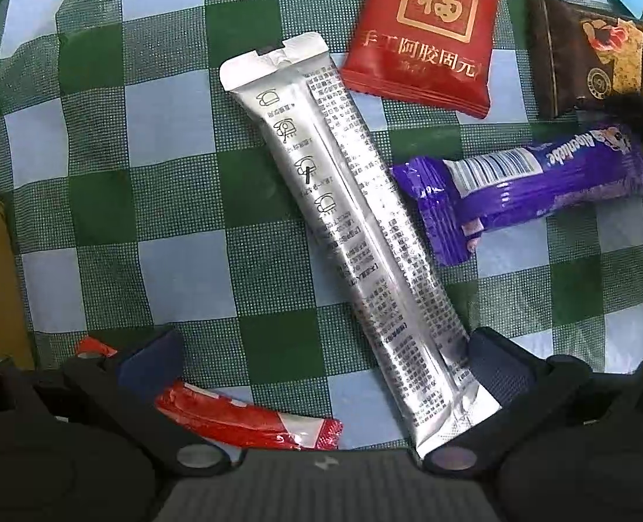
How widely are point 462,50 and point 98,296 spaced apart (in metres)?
0.162

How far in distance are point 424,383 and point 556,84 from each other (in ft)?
0.410

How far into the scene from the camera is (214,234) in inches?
5.77

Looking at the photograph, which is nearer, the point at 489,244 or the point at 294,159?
the point at 294,159

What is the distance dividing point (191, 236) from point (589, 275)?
0.521 feet

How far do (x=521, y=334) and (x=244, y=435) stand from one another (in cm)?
11.1

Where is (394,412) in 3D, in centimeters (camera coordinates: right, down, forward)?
(2.7, 5.8, 15.6)

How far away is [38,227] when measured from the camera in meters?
0.142

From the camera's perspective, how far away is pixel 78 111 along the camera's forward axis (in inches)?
5.48

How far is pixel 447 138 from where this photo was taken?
0.491ft

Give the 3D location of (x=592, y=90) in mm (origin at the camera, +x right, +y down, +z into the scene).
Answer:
(109, -66, 139)

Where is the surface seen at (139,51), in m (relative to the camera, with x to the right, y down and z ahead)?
(-0.069, -0.077, 0.139)

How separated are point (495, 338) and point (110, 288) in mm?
132

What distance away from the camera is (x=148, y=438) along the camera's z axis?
6.5 centimetres

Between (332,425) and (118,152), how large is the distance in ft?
0.411

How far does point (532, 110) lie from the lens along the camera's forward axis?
0.151 metres

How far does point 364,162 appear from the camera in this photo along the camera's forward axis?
139 mm

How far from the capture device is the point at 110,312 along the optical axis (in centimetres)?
14.6

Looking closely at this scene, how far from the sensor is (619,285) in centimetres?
15.9
